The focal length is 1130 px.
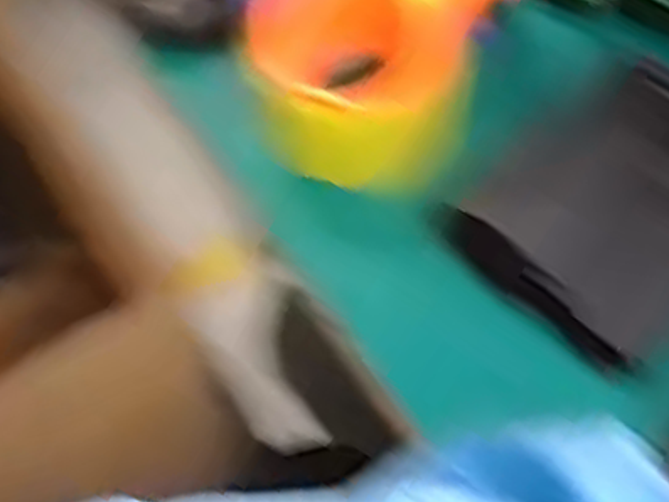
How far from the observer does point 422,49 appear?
0.558 metres

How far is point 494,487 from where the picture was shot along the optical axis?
1.467ft

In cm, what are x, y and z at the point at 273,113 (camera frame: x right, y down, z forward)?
(-3.1, -7.1, 58.0)

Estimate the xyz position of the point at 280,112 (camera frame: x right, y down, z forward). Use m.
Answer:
(-0.027, -0.071, 0.579)

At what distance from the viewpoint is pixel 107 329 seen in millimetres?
547

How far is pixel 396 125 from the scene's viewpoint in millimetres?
574

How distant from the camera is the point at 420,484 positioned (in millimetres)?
447

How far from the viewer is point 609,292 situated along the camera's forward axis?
0.522 m

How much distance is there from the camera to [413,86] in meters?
0.565

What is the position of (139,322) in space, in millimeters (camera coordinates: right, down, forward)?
(-92, 33, 551)

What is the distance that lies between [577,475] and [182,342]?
0.696 ft

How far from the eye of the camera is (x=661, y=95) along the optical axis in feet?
1.866

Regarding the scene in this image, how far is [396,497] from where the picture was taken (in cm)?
43.7
